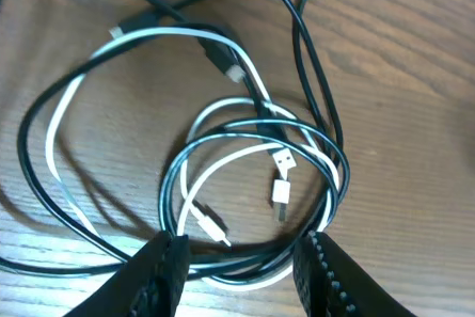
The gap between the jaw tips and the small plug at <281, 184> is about 0.140 meters.
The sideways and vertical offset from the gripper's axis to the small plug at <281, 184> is 0.026 meters right and 0.063 meters down.
